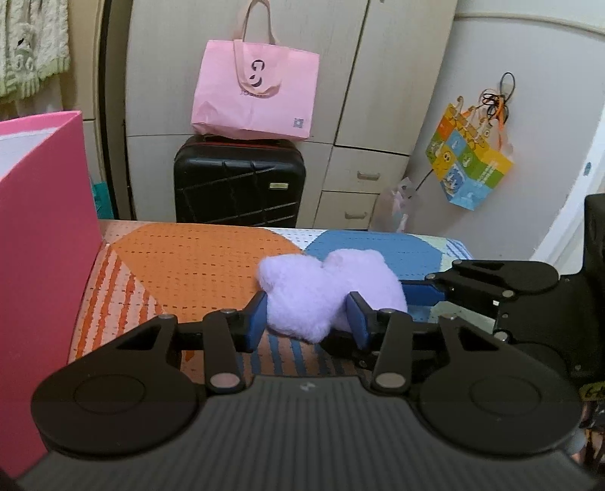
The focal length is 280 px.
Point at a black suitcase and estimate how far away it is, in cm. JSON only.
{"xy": [238, 181], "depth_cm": 69.2}
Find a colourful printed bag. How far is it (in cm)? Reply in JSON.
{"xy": [469, 162], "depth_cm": 63.2}
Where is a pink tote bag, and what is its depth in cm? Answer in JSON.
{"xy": [257, 94], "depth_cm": 66.0}
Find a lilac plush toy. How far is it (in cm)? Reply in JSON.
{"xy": [329, 291], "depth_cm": 15.7}
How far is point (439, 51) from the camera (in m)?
0.79
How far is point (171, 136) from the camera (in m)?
0.77
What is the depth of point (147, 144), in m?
0.76
